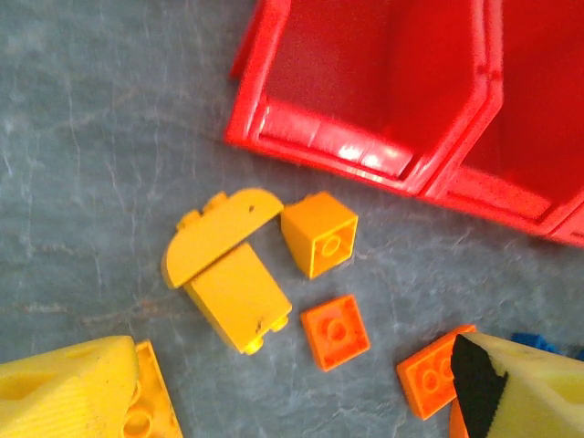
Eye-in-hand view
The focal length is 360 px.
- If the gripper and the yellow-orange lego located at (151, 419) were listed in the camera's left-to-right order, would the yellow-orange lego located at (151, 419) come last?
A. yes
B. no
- B
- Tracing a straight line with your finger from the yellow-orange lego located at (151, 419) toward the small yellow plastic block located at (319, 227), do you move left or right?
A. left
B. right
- B
